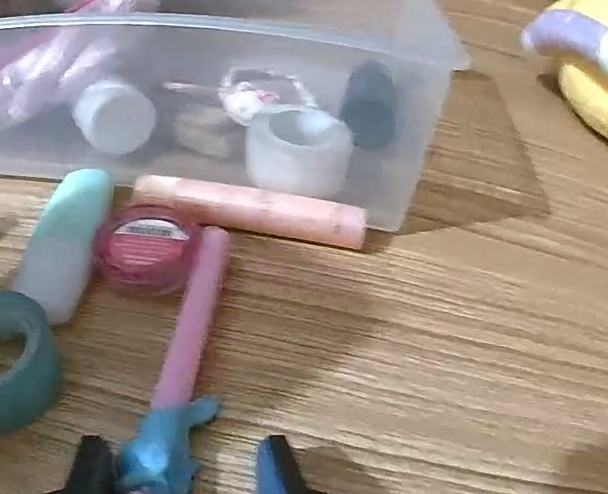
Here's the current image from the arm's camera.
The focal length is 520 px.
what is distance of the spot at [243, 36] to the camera 151 millimetres
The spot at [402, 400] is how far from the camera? 144 millimetres
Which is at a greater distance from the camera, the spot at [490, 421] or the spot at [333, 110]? The spot at [333, 110]
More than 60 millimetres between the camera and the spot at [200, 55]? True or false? True
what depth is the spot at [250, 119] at 173 millimetres
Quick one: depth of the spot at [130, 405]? 130 millimetres
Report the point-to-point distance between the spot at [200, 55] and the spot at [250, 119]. 28 millimetres
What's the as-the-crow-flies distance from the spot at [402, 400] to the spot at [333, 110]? 91 millimetres
